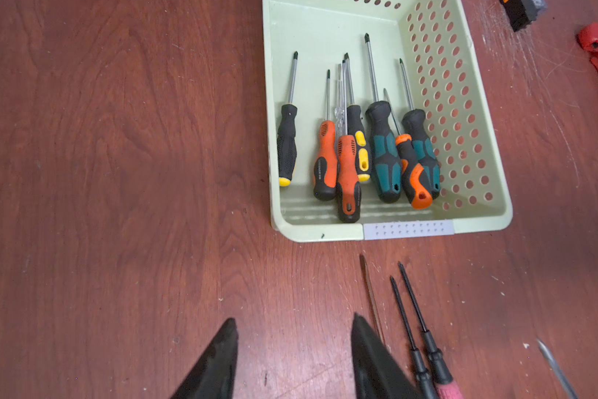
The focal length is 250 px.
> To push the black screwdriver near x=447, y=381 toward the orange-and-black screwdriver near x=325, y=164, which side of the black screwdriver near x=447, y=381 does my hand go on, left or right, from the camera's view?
right
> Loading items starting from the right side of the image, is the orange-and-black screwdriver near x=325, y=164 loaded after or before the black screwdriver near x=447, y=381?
after
